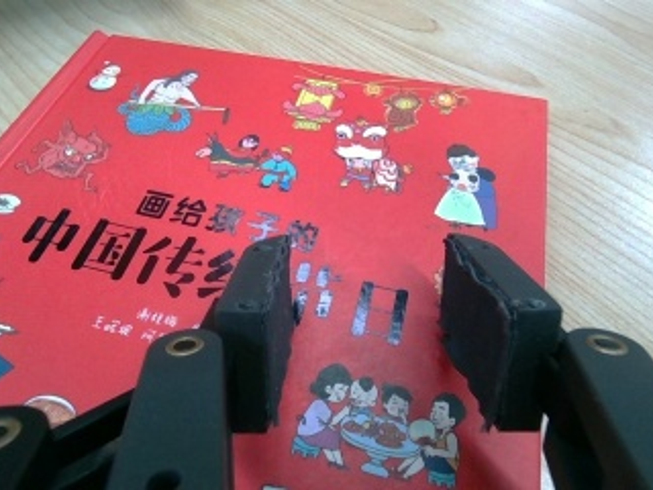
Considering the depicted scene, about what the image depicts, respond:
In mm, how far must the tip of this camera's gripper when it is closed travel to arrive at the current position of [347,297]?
9

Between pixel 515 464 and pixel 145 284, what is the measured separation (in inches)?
3.87

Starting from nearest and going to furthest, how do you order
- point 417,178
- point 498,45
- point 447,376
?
point 447,376 → point 417,178 → point 498,45

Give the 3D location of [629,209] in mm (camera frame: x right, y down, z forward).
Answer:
(96, -11, 139)

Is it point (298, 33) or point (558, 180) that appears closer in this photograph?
point (558, 180)

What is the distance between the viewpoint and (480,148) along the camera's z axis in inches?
5.50

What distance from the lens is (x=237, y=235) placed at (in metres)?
0.12

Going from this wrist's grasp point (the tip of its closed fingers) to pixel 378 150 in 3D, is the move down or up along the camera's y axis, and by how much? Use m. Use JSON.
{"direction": "up", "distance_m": 0.036}

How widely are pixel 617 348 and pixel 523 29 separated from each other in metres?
0.17

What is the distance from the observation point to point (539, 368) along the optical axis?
0.226ft

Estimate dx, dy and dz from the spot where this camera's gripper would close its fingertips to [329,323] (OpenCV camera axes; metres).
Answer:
(-0.009, 0.013, -0.001)

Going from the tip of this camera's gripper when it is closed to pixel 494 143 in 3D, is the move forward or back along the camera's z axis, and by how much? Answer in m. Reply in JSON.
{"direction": "forward", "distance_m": 0.028}

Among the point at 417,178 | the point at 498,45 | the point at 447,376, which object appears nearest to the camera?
the point at 447,376

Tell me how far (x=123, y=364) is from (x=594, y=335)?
100 mm

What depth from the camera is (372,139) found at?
0.468ft

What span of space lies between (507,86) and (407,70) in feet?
0.13

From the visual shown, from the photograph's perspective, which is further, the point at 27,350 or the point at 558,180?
the point at 558,180

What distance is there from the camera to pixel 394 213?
0.13 metres

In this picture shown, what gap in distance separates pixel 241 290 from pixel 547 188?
0.11 metres

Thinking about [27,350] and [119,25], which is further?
[119,25]

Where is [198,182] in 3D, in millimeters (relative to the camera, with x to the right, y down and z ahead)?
(-39, -19, 136)

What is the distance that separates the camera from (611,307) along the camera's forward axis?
122 mm

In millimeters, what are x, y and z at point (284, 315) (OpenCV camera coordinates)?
(-8, 13, 84)

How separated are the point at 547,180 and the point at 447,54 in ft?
0.23

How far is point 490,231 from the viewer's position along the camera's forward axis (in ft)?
0.41

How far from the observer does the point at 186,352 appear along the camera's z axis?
0.213 feet

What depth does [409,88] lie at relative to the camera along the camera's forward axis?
0.15 meters
